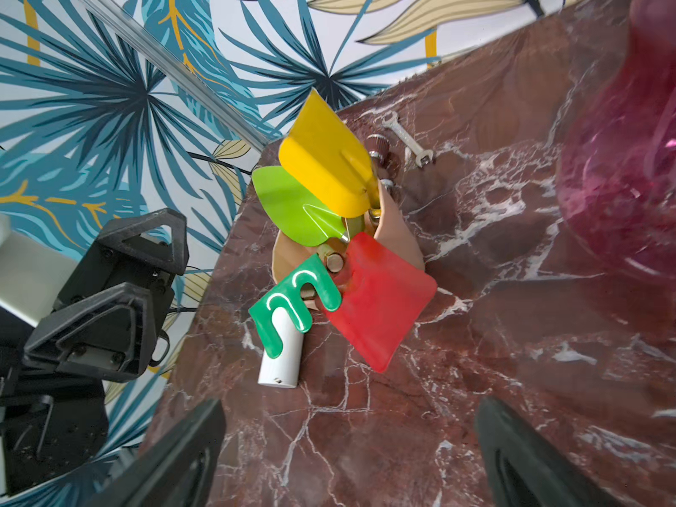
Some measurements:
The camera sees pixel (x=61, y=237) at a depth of 53.5 centimeters.
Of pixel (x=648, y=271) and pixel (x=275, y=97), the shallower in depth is pixel (x=648, y=271).
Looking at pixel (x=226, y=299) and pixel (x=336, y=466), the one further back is pixel (x=226, y=299).
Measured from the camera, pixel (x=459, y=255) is 30.4 centimeters away.
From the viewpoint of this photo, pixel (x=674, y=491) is 16.2 centimeters away.
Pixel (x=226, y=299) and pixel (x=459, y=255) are 45.7 centimeters apart.
